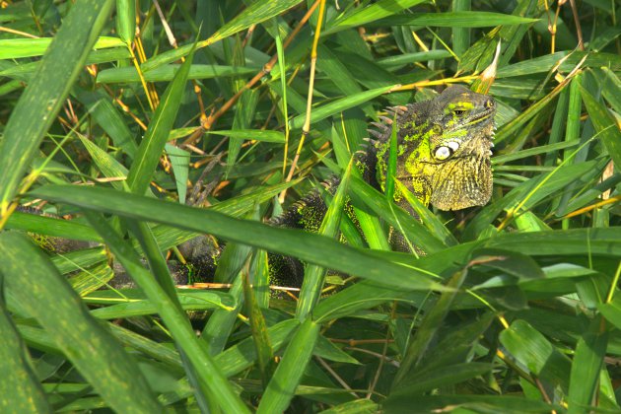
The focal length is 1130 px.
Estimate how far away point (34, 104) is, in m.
0.971
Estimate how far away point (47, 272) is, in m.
0.929
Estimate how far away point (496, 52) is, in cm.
143.6
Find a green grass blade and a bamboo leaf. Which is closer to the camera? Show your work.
Green grass blade: at (239, 233), depth ≈ 91.5 cm
Bamboo leaf: at (158, 132), depth ≈ 114.0 cm
Compare the depths: 91.5 < 114.0
Closer to the camera: green grass blade
